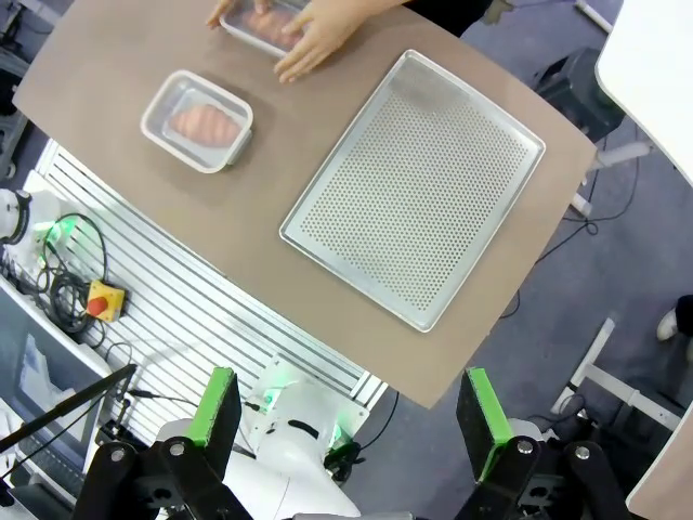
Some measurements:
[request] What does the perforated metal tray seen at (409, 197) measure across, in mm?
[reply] 310 millimeters.
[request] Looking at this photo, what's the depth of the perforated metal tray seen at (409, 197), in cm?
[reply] 64.7 centimeters.
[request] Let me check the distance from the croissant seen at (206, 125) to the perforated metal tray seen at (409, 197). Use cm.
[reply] 37.6 centimeters.
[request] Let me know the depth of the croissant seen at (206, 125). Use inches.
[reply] 24.6 inches.
